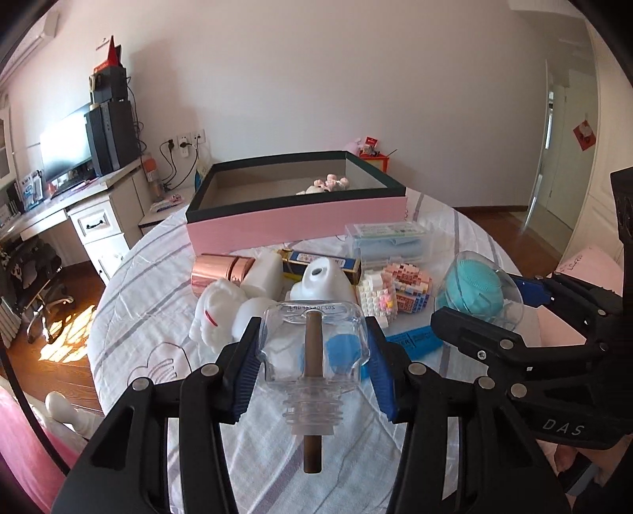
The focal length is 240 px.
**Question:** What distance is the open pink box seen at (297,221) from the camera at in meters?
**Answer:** 0.287 m

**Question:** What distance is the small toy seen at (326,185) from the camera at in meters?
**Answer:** 0.345 m

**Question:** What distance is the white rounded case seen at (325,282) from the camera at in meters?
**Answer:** 0.167 m

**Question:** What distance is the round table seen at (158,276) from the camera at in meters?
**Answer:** 0.246 m

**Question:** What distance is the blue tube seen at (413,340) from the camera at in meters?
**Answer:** 0.165 m

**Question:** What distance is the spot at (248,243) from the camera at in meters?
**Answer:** 0.289 m

